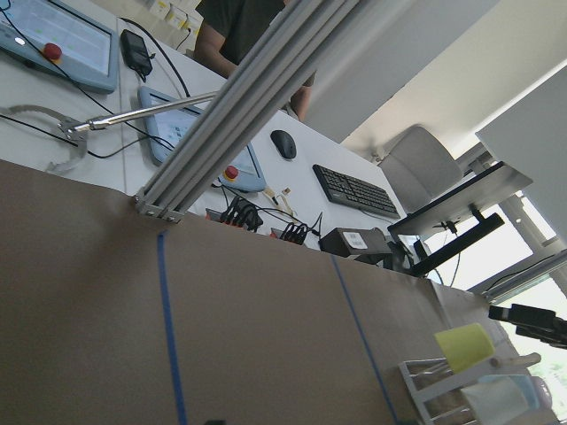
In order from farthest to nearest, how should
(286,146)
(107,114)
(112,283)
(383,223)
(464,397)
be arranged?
1. (383,223)
2. (286,146)
3. (107,114)
4. (464,397)
5. (112,283)

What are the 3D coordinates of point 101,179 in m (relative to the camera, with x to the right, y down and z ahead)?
(-0.312, -0.061, 0.704)

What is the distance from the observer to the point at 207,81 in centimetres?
117.8

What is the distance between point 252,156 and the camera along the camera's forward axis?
103.4cm

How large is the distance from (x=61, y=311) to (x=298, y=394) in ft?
1.073

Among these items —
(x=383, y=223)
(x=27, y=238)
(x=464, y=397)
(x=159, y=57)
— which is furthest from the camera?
(x=383, y=223)

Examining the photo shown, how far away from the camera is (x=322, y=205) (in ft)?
3.989

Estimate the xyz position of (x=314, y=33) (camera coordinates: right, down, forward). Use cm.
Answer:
(3.2, -18.9, 42.8)

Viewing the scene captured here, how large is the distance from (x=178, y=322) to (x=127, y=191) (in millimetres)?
310

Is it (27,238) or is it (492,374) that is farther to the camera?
(492,374)

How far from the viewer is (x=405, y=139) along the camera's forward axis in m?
2.551

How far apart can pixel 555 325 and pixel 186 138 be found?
59.6cm

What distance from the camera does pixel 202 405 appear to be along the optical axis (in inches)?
18.37

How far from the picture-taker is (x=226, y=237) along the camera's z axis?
0.669m

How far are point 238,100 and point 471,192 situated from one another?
744 mm

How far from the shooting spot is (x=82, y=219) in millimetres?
506

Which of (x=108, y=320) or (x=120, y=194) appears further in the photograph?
(x=120, y=194)

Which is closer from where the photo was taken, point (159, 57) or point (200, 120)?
point (200, 120)

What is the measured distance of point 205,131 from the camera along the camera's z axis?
1.588 ft

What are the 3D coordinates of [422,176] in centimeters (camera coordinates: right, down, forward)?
(84.0, -23.3, 250.6)

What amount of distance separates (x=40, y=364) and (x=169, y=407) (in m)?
0.137

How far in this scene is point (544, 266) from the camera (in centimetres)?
125.2

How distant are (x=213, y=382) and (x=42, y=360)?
0.626ft
